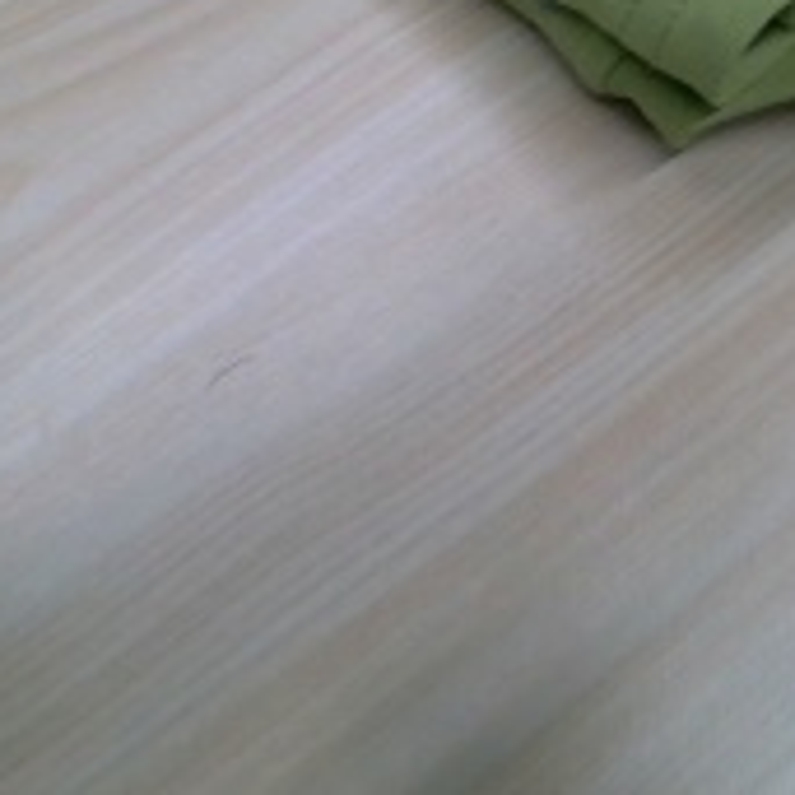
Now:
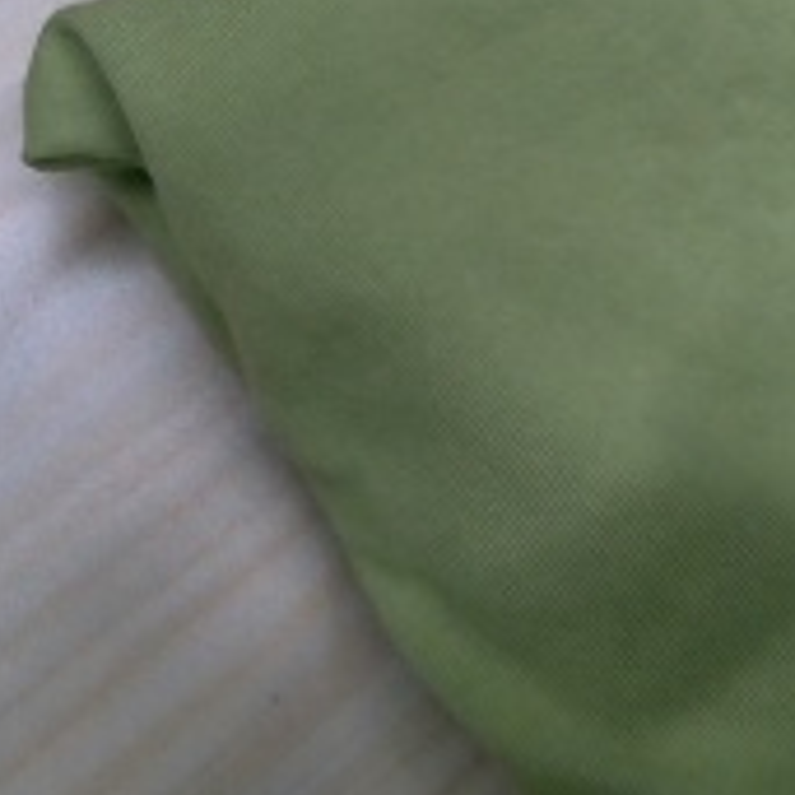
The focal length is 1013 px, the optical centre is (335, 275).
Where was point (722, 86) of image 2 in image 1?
out of view
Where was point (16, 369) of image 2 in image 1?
out of view
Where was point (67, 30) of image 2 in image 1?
out of view
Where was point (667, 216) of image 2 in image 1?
out of view
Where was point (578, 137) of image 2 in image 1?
out of view
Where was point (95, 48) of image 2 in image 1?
out of view
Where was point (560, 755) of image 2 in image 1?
out of view
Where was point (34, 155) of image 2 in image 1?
out of view
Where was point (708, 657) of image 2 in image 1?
out of view
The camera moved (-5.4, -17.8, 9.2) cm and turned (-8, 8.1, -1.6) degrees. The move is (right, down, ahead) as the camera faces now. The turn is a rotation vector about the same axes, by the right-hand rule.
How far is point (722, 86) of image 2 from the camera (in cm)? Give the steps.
Match in image 1: out of view, so can't triangulate
Depth ≈ 12.7 cm
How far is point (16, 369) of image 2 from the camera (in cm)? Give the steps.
Match in image 1: out of view, so can't triangulate
Depth ≈ 13.1 cm
